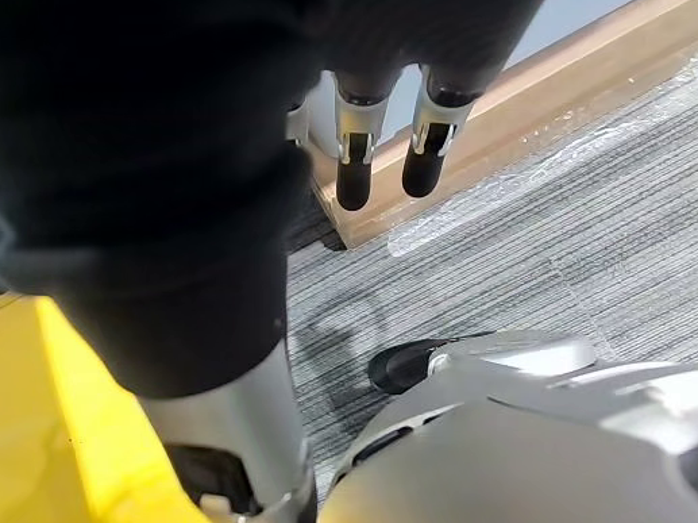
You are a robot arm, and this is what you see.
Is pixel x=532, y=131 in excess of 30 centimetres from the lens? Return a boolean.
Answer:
true
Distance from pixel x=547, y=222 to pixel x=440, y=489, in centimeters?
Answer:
52.2
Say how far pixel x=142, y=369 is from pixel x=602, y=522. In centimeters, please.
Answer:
11.6
